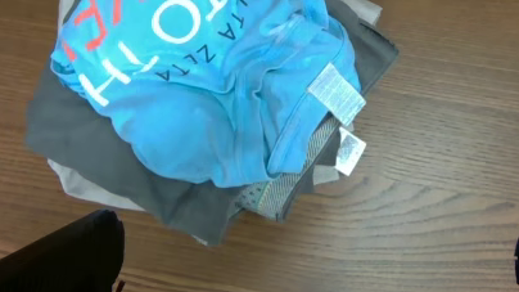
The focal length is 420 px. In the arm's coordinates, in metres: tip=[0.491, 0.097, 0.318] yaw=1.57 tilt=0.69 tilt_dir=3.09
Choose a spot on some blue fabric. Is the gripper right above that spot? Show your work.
Blue fabric: at (197, 46)
Going straight down, the gripper lands at: (306, 196)
Error right in the image ≈ -0.090 m
Error up in the image ≈ 0.117 m
Image right, in the arm's axes = (cos(yaw), sin(yaw)) = (cos(1.57), sin(1.57)) = (0.001, 1.000)
Image up, in the arm's axes = (-sin(yaw), cos(yaw)) = (-1.000, 0.001)
Move = error right * image right + error up * image up = -0.090 * (0.001, 1.000) + 0.117 * (-1.000, 0.001) = (-0.117, -0.090) m
Target = tip + move = (0.491, 0.097) + (-0.117, -0.090) = (0.374, 0.007) m
Length of the move = sqrt((-0.117)^2 + (-0.090)^2) = 0.148 m
Lined up (within 0.02 m)? 0.148 >= 0.02, so no
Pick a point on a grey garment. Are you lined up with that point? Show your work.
Grey garment: at (71, 135)
Going straight down, the gripper lands at: (306, 196)
Error right in the image ≈ -0.190 m
Error up in the image ≈ 0.047 m
Image right, in the arm's axes = (cos(yaw), sin(yaw)) = (cos(1.57), sin(1.57)) = (0.001, 1.000)
Image up, in the arm's axes = (-sin(yaw), cos(yaw)) = (-1.000, 0.001)
Move = error right * image right + error up * image up = -0.190 * (0.001, 1.000) + 0.047 * (-1.000, 0.001) = (-0.047, -0.190) m
Target = tip + move = (0.491, 0.097) + (-0.047, -0.190) = (0.444, -0.093) m
Length of the move = sqrt((-0.047)^2 + (-0.190)^2) = 0.196 m
Lined up (within 0.02 m)? 0.196 >= 0.02, so no
